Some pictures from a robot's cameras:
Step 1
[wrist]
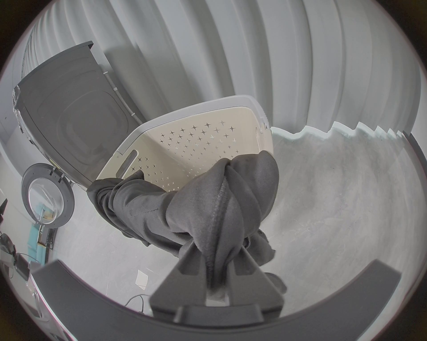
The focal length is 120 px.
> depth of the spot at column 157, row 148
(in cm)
About 38.7 cm
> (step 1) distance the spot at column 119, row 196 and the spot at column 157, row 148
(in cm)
About 25.6 cm
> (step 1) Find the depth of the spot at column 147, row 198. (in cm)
About 14.4 cm
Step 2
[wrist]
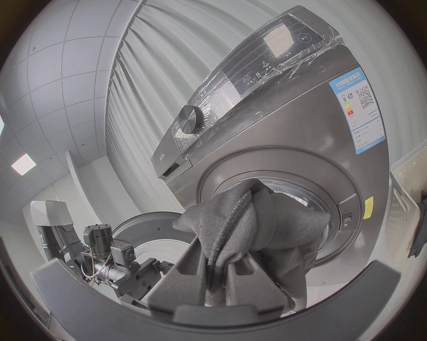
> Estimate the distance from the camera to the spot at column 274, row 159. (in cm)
About 18.7 cm
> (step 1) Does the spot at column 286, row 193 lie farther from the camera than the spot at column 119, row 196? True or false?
True
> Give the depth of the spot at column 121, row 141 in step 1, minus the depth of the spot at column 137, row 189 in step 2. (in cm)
-189.6 cm
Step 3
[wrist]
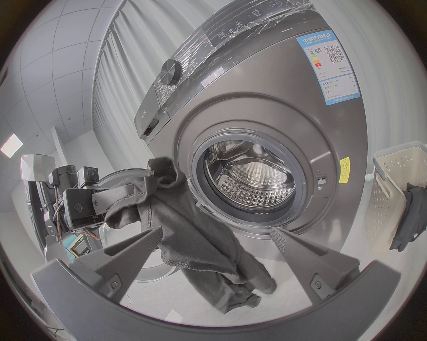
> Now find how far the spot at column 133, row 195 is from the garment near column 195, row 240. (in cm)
About 8.1 cm
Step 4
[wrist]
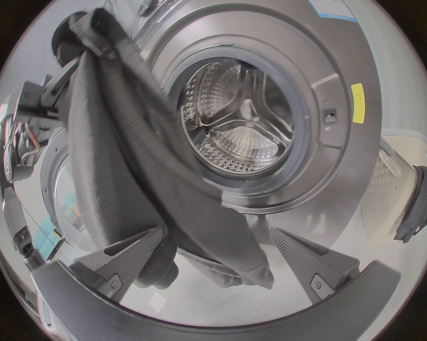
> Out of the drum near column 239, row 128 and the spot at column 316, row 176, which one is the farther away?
The drum near column 239, row 128
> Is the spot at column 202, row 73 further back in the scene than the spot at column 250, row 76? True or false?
True
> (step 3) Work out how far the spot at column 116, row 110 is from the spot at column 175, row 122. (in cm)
About 186.3 cm
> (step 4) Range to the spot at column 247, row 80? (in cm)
About 35.0 cm
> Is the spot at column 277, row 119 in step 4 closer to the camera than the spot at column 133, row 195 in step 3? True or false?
False
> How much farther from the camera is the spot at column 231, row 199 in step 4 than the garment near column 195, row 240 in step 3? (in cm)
21.0 cm
